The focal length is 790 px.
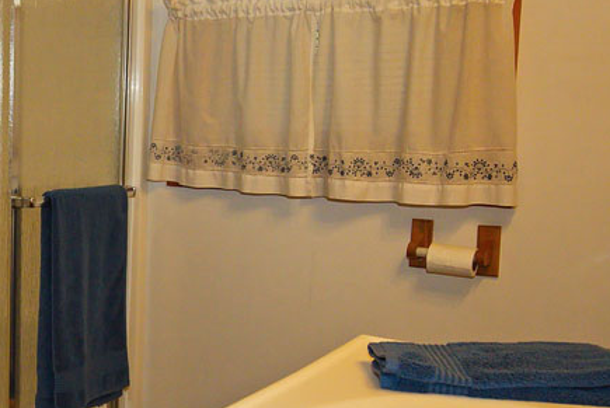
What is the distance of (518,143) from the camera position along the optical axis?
208 centimetres

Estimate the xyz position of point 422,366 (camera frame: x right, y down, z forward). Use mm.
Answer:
(152, 212, 1095)

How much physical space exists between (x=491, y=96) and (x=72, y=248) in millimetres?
1232

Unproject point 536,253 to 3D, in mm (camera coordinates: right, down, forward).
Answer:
(575, 118, 2092)

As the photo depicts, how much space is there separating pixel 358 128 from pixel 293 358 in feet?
2.45

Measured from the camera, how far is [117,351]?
8.09 ft

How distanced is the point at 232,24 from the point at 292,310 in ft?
2.91

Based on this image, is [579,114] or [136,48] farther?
[136,48]

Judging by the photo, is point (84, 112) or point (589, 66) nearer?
point (589, 66)

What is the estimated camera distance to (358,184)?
220cm

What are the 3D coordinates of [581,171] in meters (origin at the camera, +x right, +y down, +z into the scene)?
(0.67, -0.08, 2.02)

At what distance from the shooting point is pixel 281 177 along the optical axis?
2.32m

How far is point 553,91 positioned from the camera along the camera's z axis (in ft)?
6.68

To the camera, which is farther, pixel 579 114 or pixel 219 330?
pixel 219 330

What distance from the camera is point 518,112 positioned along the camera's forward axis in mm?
2074

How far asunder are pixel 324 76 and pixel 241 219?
0.54 metres

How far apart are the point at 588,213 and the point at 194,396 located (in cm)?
138

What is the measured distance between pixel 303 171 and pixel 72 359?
0.86 meters

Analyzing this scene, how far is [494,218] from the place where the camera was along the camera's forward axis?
6.97 feet

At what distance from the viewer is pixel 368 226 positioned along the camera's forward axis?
2297mm

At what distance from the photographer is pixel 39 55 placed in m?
2.20
